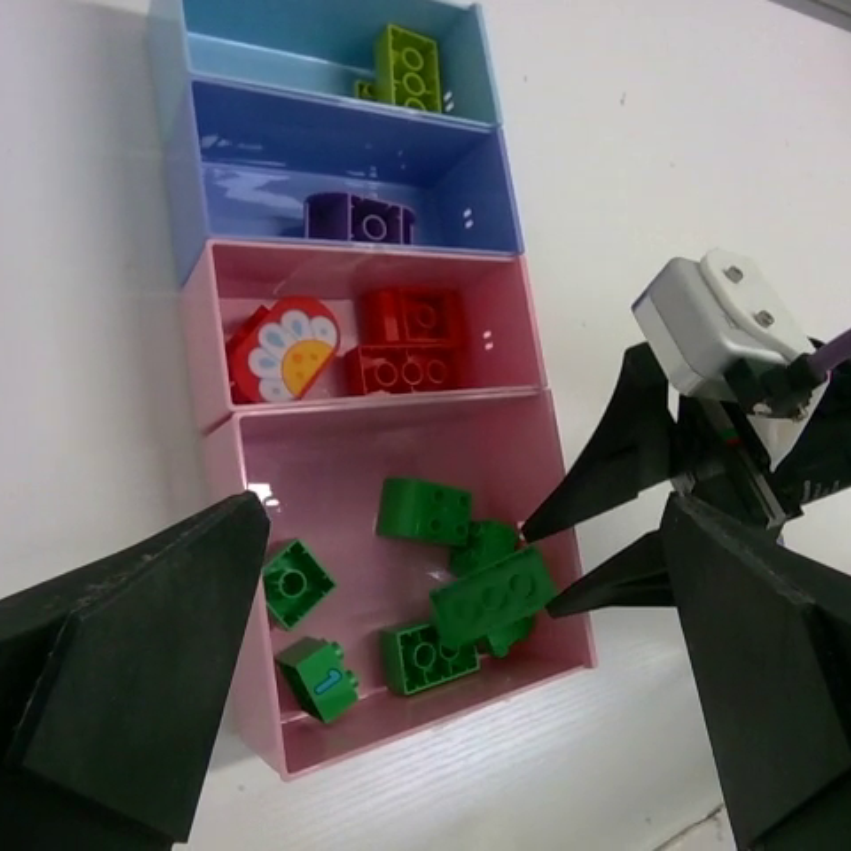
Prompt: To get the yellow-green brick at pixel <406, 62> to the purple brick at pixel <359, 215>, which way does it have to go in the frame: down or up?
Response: down

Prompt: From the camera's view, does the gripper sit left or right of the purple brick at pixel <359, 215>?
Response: right

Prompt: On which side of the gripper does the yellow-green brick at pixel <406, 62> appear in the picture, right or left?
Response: left

